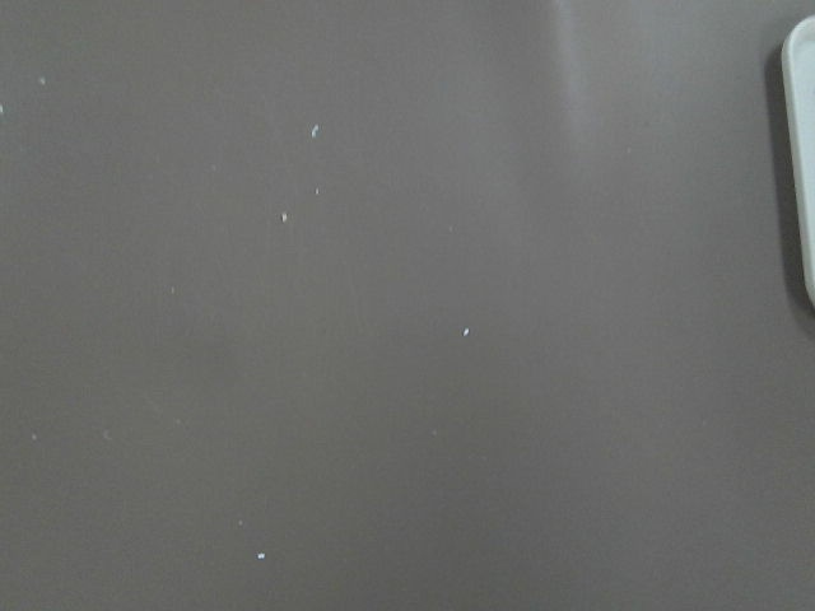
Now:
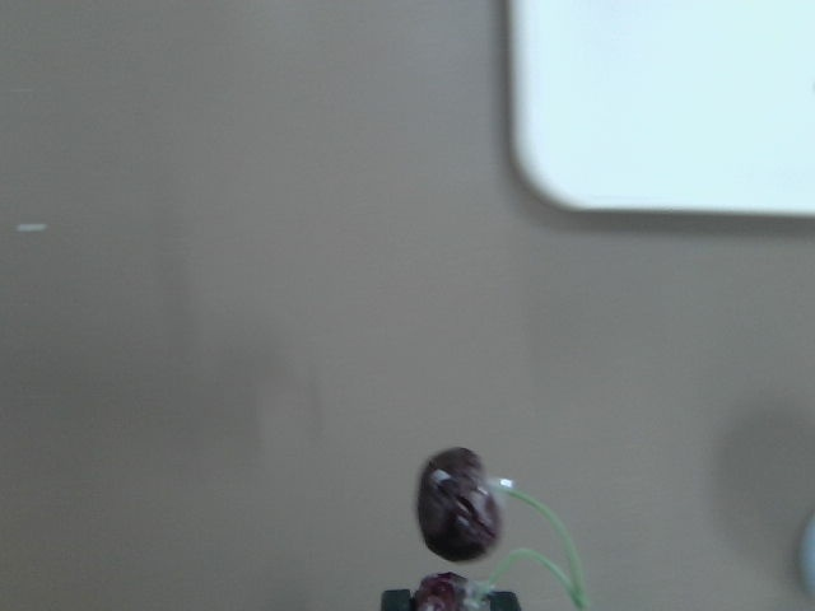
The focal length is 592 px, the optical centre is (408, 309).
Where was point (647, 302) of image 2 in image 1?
out of view
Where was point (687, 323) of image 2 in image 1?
out of view
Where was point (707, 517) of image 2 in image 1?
out of view
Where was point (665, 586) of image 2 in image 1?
out of view
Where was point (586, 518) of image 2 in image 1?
out of view
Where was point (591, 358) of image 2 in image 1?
out of view
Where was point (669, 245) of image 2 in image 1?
out of view
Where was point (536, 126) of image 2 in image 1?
out of view
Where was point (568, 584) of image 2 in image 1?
out of view
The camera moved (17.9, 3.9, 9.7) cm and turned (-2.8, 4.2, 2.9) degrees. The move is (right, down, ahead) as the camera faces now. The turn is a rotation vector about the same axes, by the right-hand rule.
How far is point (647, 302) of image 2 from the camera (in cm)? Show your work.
In image 1: out of view, so can't triangulate
Depth by eye: about 29.8 cm
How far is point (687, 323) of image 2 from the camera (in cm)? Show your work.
In image 1: out of view, so can't triangulate
Depth by eye: about 30.1 cm
